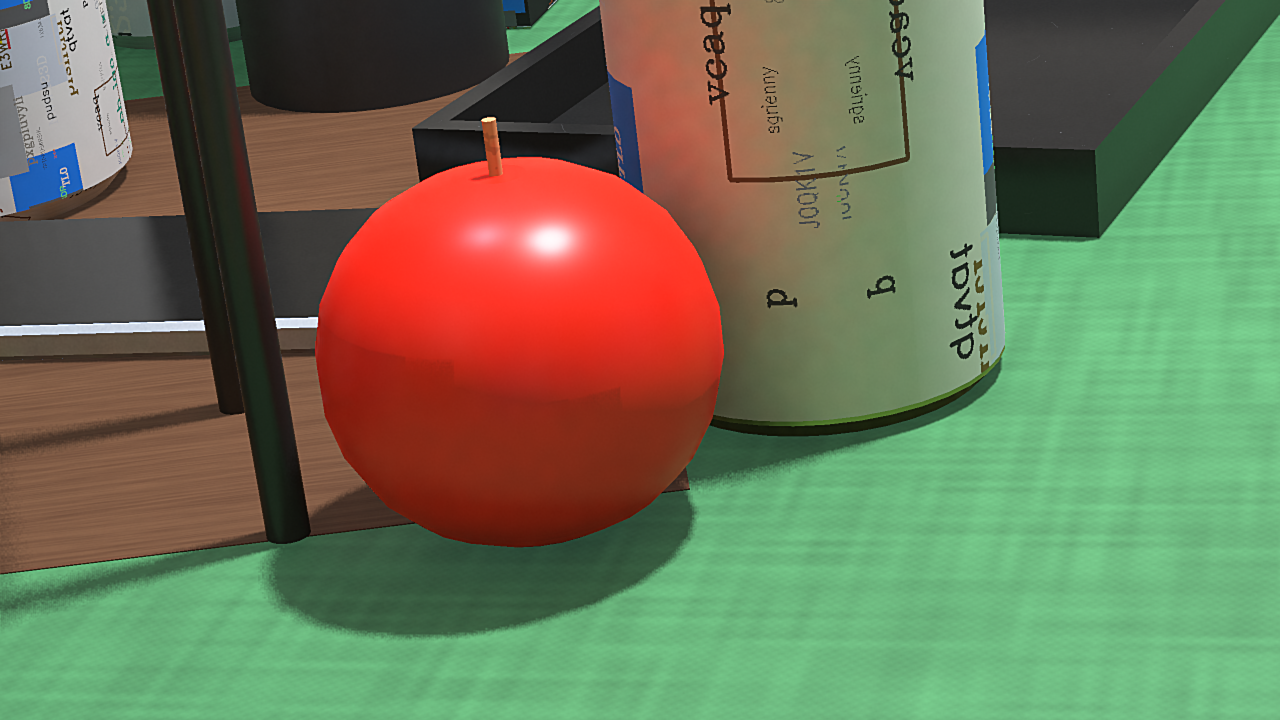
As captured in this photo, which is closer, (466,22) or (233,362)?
(233,362)

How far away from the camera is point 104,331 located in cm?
63.2

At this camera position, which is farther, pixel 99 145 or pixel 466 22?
pixel 466 22

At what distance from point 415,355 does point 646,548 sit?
6.1 centimetres

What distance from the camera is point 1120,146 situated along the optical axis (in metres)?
0.648

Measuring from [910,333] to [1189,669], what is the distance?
112 mm

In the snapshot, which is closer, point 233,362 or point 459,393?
point 459,393

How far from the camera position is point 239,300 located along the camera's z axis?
1.690 ft

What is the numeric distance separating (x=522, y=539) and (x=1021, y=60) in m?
0.306

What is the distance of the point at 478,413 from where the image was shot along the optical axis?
483 mm

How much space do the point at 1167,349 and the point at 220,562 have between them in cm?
19.4

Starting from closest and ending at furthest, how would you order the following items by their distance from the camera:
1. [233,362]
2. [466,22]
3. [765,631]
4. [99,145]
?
[765,631]
[233,362]
[99,145]
[466,22]

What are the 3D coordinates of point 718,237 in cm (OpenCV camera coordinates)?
(1.5, -2.3, 53.8)

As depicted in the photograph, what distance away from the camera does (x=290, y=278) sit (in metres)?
0.646

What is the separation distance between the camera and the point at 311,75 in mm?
795

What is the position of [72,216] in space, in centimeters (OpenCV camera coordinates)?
(-14.6, -3.7, 73.5)

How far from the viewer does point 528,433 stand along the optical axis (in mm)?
484

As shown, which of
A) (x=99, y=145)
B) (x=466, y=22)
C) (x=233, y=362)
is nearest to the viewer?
(x=233, y=362)

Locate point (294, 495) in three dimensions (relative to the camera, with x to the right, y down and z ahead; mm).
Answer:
(-64, 25, 530)

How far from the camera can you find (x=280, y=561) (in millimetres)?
527

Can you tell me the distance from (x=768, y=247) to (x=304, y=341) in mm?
132

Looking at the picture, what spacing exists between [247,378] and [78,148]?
0.229 metres

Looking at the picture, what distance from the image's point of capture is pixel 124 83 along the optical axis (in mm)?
852
